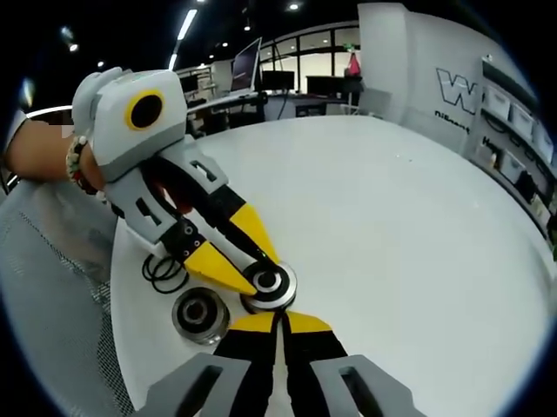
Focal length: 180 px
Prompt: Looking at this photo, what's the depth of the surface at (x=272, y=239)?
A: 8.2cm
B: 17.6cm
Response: B

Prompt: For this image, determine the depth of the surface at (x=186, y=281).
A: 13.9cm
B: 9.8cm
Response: A

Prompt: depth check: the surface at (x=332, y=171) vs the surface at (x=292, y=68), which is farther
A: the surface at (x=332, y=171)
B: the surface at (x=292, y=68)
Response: B

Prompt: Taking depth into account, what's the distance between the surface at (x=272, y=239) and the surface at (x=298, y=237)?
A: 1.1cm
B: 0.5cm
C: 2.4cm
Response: C

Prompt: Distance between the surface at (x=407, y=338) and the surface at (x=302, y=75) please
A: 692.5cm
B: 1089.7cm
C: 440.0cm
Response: C

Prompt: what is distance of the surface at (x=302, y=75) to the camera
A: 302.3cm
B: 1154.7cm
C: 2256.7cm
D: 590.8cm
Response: A

